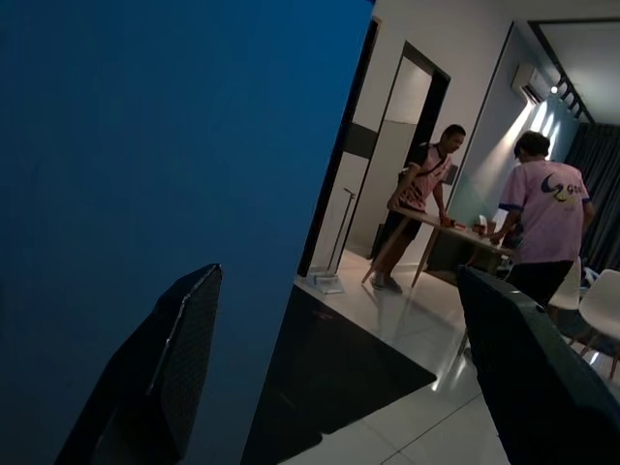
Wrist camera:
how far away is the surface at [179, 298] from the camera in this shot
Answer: 8.4 cm.
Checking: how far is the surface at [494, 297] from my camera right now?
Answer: 8.7 cm.
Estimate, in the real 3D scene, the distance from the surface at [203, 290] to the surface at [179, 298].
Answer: 1.0 cm.
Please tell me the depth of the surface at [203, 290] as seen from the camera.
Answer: 9.3 cm.
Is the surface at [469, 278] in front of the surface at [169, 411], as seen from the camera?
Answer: No.
